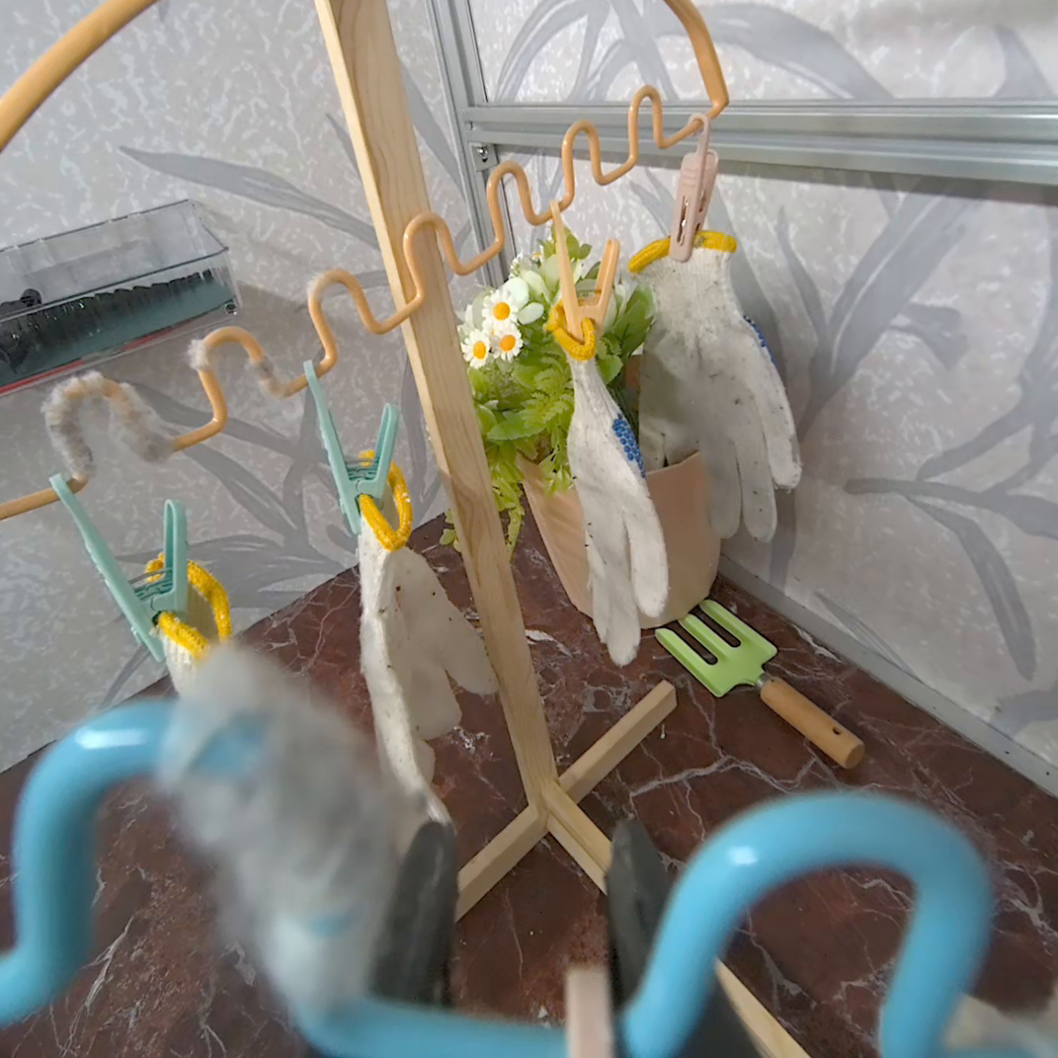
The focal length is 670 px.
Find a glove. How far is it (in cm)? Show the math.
Pixel: (714, 405)
Opposite edges: (678, 263), (739, 523)
Span in pixels = sqrt((739 - 678)**2 + (523 - 263)**2) = 267 px
Physical span ~ 19.2 cm
Distance from the camera = focal length * physical span / span in pixels = 670 * 19.2 / 267 = 48.2 cm
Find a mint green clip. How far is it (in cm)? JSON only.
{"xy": [359, 475], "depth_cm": 29.0}
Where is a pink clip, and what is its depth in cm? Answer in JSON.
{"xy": [700, 166], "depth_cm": 38.2}
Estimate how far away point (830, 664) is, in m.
0.560
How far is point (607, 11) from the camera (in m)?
0.533
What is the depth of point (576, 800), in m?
0.504
